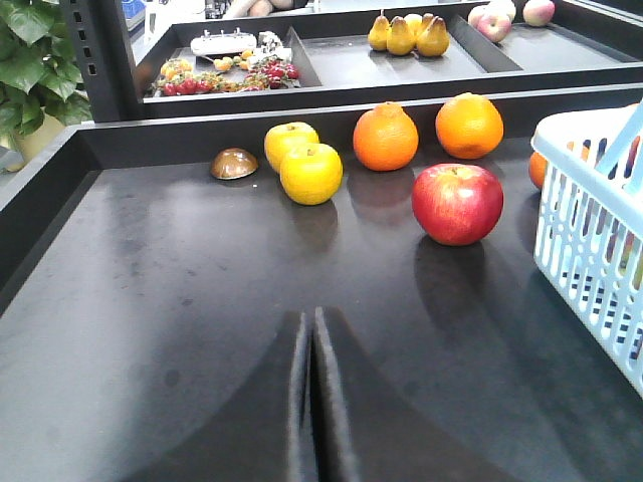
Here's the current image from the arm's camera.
the basket near (588,248) depth (from camera) (m)	0.406
the orange near (469,128) depth (from camera) (m)	0.701
the orange near (469,128)_width (m)	0.089
the apple near (456,198) breadth (m)	0.094
the basket near (588,248) distance from the apple near (456,198) (m)	0.142
